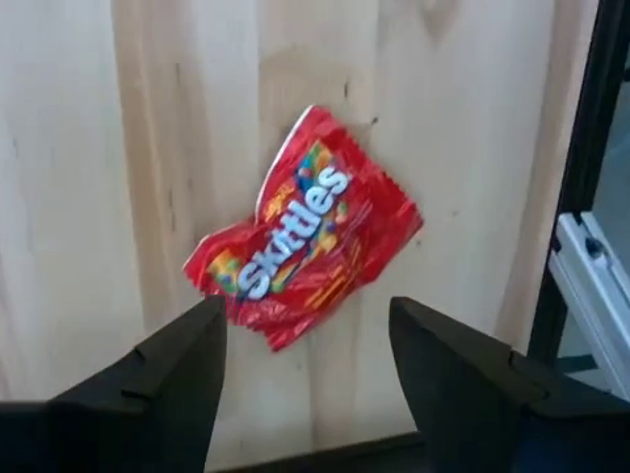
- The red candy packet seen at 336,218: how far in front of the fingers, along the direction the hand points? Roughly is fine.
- 5 centimetres
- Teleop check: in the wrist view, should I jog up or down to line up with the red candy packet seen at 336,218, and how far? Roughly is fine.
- up 1 centimetre
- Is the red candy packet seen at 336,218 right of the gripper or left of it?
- right
